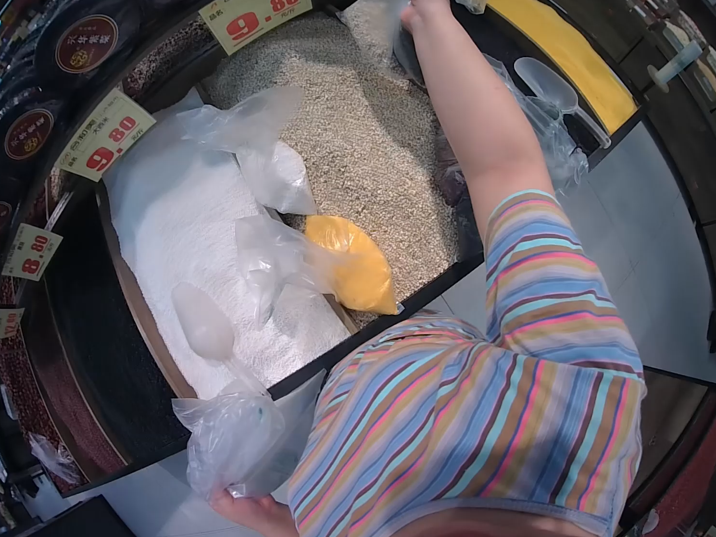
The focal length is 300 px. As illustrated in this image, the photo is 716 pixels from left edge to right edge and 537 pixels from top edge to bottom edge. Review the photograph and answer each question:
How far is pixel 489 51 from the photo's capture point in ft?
1.656

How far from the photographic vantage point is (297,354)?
0.535 meters

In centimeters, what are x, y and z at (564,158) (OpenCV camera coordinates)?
(27.9, -14.8, 30.8)

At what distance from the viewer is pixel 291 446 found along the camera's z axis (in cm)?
39.6

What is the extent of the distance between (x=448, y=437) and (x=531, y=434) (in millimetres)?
60

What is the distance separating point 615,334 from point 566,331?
1.44 inches

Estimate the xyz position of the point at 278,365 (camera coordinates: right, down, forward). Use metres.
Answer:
(-0.154, 0.188, 0.535)

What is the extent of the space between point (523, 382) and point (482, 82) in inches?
11.19

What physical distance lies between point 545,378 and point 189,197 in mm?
623

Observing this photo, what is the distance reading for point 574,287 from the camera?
0.547 ft

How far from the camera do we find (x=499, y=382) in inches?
6.84

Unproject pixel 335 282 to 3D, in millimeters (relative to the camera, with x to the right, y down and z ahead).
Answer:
(-37, 23, 481)

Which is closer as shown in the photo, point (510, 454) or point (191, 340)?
point (510, 454)

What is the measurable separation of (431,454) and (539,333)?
0.367 feet

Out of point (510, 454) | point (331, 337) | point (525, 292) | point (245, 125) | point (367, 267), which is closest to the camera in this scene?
point (510, 454)

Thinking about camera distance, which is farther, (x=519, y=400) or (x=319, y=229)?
(x=319, y=229)

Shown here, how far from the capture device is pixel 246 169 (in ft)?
1.297

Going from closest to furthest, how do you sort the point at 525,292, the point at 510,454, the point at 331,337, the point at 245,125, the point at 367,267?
the point at 510,454 < the point at 525,292 < the point at 245,125 < the point at 367,267 < the point at 331,337

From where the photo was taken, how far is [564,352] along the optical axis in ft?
0.476

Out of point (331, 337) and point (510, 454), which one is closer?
point (510, 454)

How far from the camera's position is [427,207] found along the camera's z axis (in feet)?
1.619

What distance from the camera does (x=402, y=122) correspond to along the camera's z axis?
1.731 ft

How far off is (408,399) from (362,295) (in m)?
0.259
